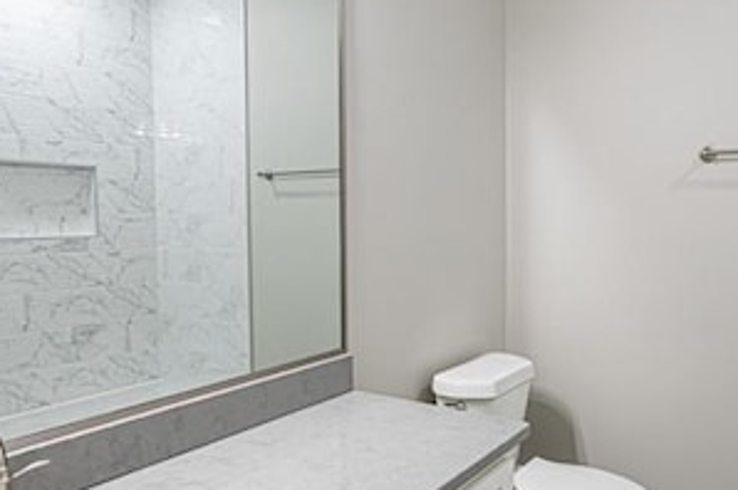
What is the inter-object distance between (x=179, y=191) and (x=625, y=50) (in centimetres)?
160

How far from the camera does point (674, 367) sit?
2.08 metres

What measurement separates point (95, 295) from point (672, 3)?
1.94 meters

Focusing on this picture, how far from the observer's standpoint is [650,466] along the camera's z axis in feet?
7.05

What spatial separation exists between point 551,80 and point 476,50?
32 centimetres

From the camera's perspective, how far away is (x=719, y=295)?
1968 mm

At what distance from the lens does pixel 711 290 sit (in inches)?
78.1

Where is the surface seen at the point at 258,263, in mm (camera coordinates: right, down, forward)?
(-238, 43, 1582)

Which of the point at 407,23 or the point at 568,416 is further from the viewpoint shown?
the point at 568,416

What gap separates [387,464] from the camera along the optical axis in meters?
1.23

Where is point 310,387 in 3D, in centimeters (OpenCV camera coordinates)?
(-12, 35, 163)

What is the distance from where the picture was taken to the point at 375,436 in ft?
4.55

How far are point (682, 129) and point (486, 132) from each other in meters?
0.70

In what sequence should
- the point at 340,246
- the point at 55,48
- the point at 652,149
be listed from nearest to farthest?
the point at 55,48
the point at 340,246
the point at 652,149

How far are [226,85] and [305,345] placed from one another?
2.13 feet

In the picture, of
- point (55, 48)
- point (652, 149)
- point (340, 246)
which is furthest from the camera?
point (652, 149)

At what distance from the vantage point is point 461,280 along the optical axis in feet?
7.28

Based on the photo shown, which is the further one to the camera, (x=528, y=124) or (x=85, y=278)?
(x=528, y=124)

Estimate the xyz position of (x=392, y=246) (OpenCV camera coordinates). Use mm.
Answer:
(91, 4, 1917)

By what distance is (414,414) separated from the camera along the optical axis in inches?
59.9

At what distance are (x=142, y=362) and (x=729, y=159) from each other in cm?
179

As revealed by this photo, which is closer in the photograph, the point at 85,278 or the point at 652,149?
the point at 85,278

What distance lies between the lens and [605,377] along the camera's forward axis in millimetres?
2248
